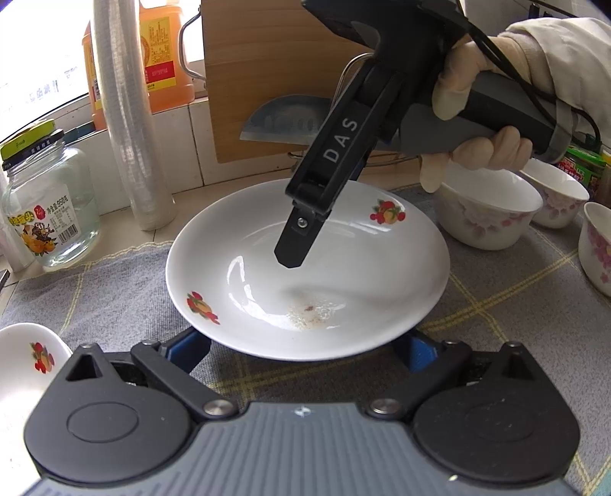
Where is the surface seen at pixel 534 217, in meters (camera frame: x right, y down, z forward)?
(0.250, -0.042, 0.228)

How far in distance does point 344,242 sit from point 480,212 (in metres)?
0.104

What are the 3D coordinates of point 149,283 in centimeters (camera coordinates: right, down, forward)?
(-11.6, 2.1, 19.4)

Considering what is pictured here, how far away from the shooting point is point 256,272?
0.187 metres

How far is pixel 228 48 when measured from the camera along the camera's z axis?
208mm

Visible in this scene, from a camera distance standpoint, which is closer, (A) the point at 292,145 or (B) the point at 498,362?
(B) the point at 498,362

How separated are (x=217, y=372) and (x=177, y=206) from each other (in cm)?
22.6

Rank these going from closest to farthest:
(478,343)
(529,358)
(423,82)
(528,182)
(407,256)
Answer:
(529,358) → (423,82) → (478,343) → (407,256) → (528,182)

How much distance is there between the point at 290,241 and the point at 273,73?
0.184 m

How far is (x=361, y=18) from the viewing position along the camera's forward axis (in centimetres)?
9.6

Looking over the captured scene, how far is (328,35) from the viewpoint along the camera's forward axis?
22.5cm

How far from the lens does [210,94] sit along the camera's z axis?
0.724 feet

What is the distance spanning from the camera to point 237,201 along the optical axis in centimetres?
21.7

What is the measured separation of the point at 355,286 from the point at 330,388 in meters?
0.067

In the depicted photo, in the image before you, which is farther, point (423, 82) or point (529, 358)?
point (423, 82)

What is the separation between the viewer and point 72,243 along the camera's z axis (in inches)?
8.78

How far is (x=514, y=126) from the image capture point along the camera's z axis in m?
0.121

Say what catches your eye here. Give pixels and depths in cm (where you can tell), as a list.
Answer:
- plastic-wrap roll (129,126): 20.5 cm
- glass jar (46,202)
- oil bottle (164,57): 23.9 cm
